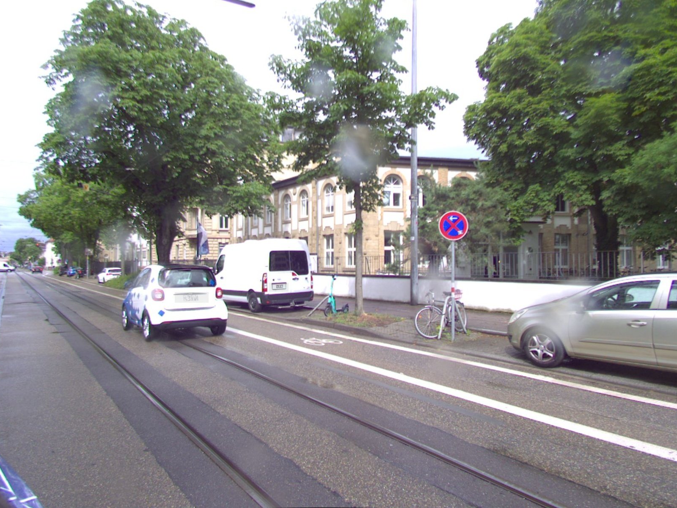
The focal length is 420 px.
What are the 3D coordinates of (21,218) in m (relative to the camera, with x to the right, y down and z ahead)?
(-45.12, -4.96, 58.95)

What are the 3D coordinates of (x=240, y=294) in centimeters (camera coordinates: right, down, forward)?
(-195, 77, 828)

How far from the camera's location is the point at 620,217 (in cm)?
2033

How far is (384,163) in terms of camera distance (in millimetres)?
11467

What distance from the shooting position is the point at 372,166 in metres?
10.8

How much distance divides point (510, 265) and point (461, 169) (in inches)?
269

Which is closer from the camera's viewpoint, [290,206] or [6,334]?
[6,334]

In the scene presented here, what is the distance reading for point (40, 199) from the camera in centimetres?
5888

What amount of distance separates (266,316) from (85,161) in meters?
19.4

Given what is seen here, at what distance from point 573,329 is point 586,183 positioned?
14382 millimetres

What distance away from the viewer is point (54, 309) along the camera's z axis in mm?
14670

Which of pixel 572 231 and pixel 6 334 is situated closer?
pixel 6 334

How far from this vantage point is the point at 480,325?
1049 cm

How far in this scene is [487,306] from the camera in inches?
509

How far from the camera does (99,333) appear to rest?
941 cm

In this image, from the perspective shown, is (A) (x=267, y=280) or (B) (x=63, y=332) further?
(A) (x=267, y=280)

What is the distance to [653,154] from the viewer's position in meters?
14.5

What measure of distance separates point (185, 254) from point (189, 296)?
48632mm

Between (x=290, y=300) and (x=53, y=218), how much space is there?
49113 mm

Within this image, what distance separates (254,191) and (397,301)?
957 cm

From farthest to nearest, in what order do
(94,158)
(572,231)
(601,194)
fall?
1. (572,231)
2. (94,158)
3. (601,194)

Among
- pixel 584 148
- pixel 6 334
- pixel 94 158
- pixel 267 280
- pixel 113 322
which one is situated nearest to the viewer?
pixel 6 334

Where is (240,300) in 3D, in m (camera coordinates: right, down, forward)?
(-1.96, 0.92, 8.42)
